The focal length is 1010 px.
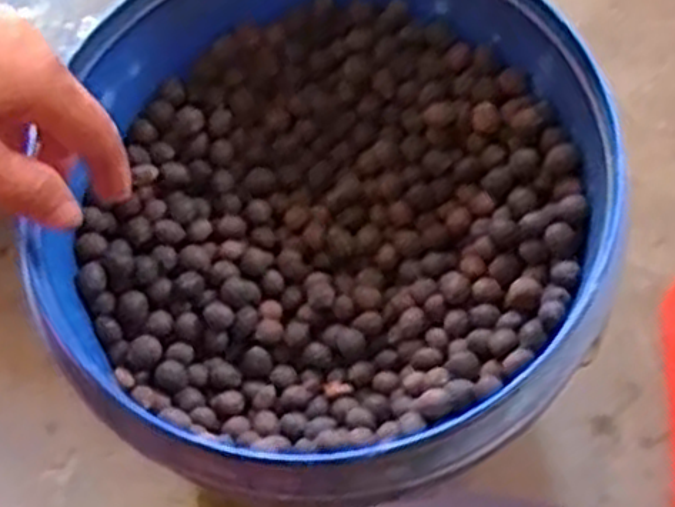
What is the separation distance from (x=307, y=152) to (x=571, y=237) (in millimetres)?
148

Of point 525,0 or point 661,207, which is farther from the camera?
point 661,207

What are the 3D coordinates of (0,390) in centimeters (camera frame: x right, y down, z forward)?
(-22.8, 9.3, 67.7)

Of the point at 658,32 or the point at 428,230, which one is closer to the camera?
the point at 428,230

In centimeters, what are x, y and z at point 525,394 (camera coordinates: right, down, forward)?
(7.6, 5.7, 40.3)

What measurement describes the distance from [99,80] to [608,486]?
1.275ft

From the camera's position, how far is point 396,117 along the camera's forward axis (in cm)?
51.9

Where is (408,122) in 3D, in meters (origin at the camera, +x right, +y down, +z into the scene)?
(0.036, -0.066, 0.517)

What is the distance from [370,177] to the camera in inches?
20.36

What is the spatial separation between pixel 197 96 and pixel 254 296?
10.6 cm

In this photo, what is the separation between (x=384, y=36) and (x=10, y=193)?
23.5 cm

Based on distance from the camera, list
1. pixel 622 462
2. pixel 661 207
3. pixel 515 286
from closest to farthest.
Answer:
pixel 515 286
pixel 622 462
pixel 661 207

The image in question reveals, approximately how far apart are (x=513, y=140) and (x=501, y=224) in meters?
0.041

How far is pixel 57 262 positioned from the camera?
0.457m

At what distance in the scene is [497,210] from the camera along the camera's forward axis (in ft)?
1.608

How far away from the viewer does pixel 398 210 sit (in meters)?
0.514

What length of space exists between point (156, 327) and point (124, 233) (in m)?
0.051

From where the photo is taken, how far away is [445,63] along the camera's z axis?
0.516 m

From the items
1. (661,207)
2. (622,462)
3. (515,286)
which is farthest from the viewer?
(661,207)

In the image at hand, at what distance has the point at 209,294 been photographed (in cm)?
49.7

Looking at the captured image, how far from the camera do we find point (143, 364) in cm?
47.9

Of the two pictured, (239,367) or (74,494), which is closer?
(239,367)

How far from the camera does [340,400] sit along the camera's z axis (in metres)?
0.482
